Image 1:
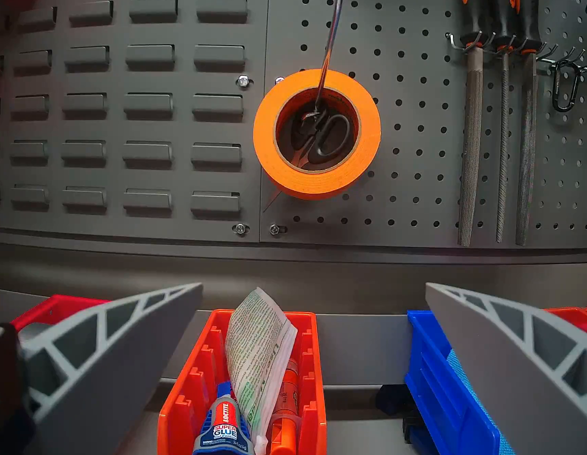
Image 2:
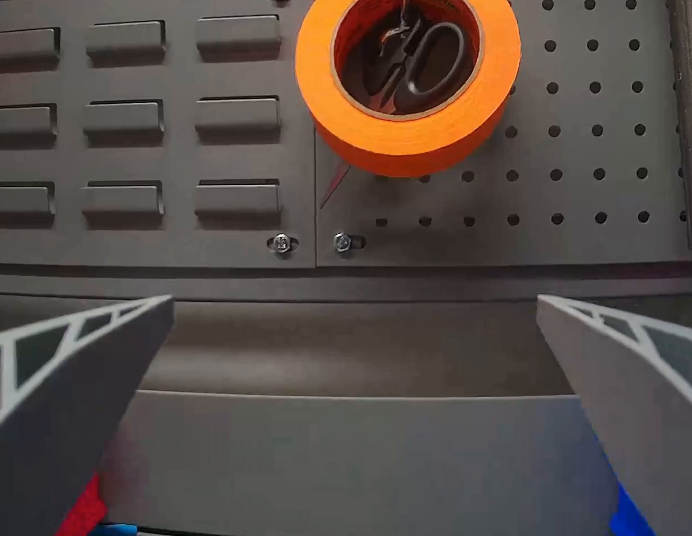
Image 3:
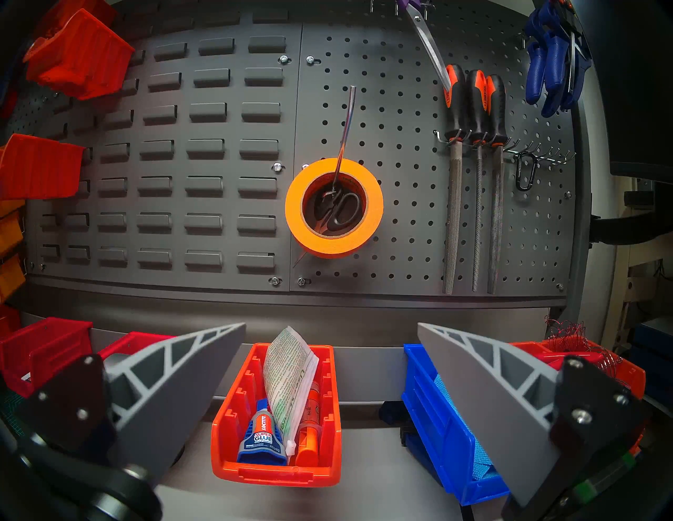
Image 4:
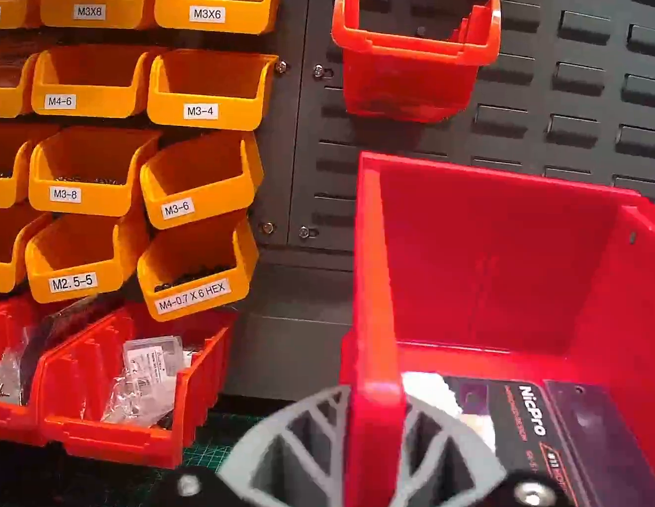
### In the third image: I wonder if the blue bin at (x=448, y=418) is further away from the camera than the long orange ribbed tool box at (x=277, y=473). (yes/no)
Yes

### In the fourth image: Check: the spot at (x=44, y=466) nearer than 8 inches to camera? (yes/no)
No

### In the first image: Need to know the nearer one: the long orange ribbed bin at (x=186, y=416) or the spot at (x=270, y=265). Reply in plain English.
From the camera's viewpoint, the closer of the long orange ribbed bin at (x=186, y=416) and the spot at (x=270, y=265) is the long orange ribbed bin at (x=186, y=416).

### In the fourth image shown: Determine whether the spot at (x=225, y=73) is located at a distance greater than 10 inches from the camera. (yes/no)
Yes

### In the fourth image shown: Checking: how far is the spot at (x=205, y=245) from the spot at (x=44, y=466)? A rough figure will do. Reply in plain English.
Going straight from the spot at (x=205, y=245) to the spot at (x=44, y=466) covers 10 inches.

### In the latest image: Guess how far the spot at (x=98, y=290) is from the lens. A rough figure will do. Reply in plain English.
The camera sees the spot at (x=98, y=290) at a depth of 16 inches.

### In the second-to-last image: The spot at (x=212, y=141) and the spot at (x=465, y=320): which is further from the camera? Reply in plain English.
Between the spot at (x=212, y=141) and the spot at (x=465, y=320), the object deeper in the scene is the spot at (x=465, y=320).

